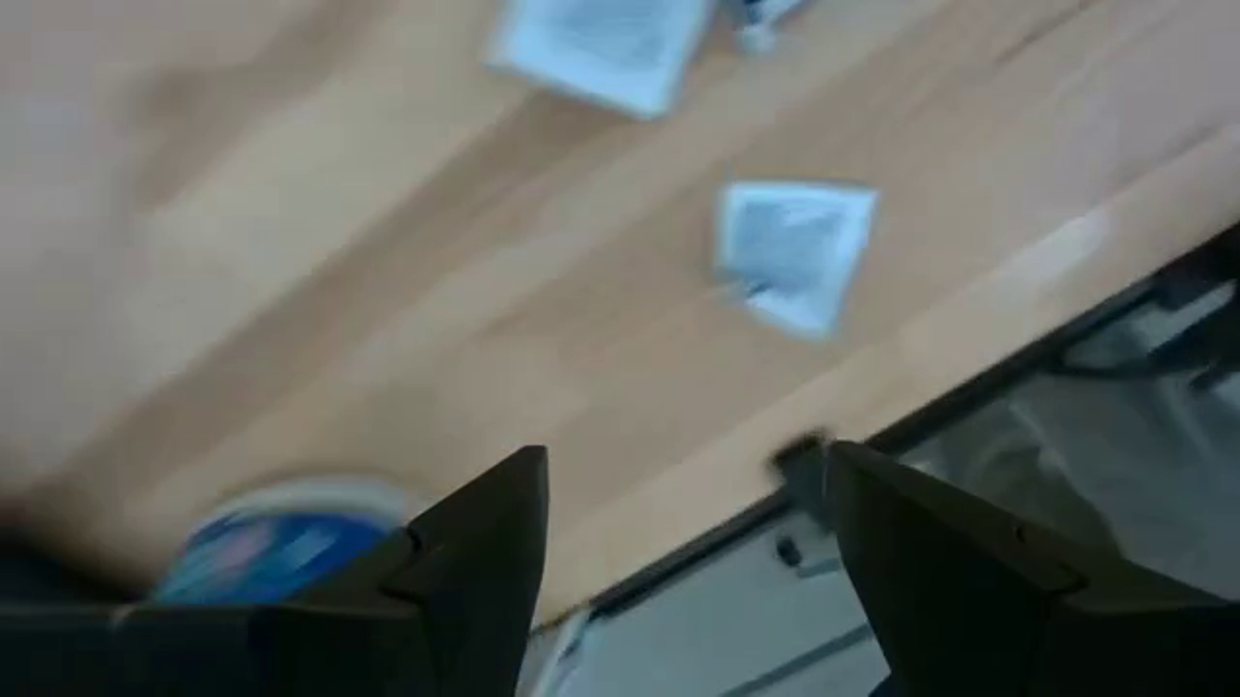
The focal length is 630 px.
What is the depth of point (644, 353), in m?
0.214
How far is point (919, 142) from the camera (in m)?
0.192
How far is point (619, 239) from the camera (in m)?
0.190
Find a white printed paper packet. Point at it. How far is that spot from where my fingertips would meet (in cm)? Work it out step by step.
Where the fingertips would meet: at (683, 464), depth ≈ 11.0 cm
White printed paper packet: at (795, 225), depth ≈ 19.7 cm
Ahead = object depth - fingertip depth = 19.7 - 11.0 = 8.7 cm
Right of the fingertips ≈ 4.3 cm
Down from the fingertips ≈ -6.0 cm
Distance = sqrt(ahead^2 + right^2 + down^2) = sqrt(8.7^2 + 4.3^2 + (-6.0)^2) = 11.4 cm
